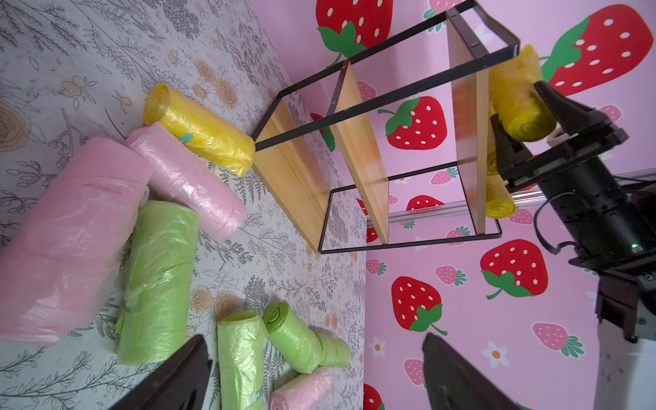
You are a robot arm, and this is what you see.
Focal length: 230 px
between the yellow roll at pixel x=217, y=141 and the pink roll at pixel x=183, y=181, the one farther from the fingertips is the yellow roll.
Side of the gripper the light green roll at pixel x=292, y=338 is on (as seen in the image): left
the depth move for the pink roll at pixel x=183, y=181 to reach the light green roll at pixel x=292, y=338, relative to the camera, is farther
